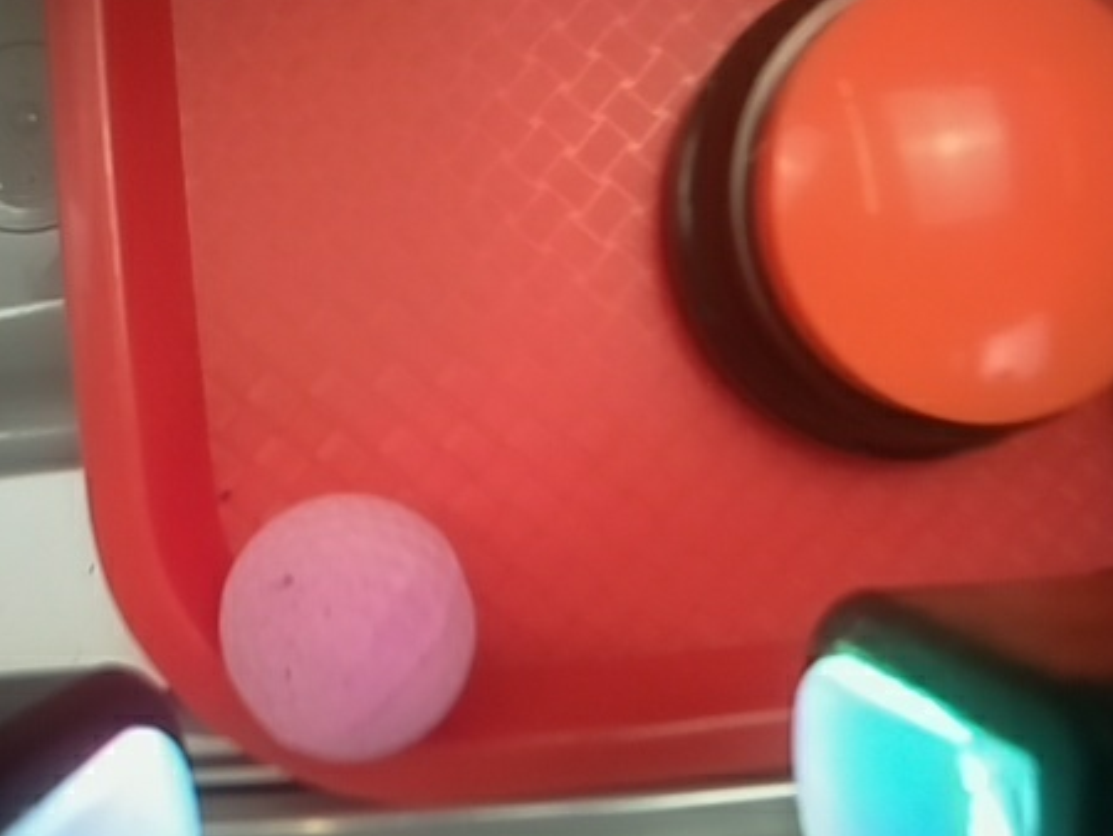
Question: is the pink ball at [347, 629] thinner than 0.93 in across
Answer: Nope

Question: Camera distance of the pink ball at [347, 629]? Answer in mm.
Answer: About 125 mm

